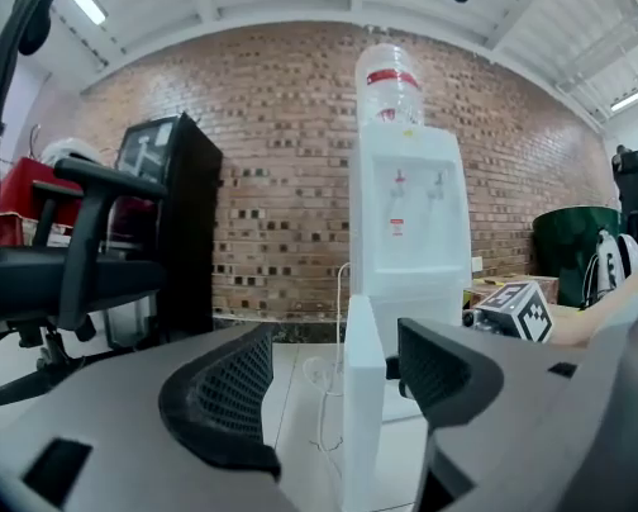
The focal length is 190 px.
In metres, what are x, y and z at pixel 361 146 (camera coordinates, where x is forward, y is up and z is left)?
(0.424, 0.275, -0.104)

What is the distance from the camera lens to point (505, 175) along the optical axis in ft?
3.097

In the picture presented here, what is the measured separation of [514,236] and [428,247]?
1225 mm

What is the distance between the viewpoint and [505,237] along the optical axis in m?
0.968

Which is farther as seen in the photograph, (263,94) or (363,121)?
(263,94)

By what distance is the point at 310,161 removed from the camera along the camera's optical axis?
982 millimetres

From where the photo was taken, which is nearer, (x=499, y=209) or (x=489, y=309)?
(x=489, y=309)

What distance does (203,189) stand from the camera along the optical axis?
2.774ft

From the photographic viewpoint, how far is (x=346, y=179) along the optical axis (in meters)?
0.982

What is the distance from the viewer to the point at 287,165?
987 mm

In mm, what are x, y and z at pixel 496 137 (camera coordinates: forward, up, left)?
(928, 876, -1365)

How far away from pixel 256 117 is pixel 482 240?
1.646 m

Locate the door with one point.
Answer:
(365,412)

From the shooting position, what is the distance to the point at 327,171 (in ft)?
3.225

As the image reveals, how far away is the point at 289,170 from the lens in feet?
3.240

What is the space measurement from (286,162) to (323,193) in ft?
0.902

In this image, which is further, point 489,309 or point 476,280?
point 476,280

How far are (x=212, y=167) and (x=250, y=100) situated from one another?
1.790 feet
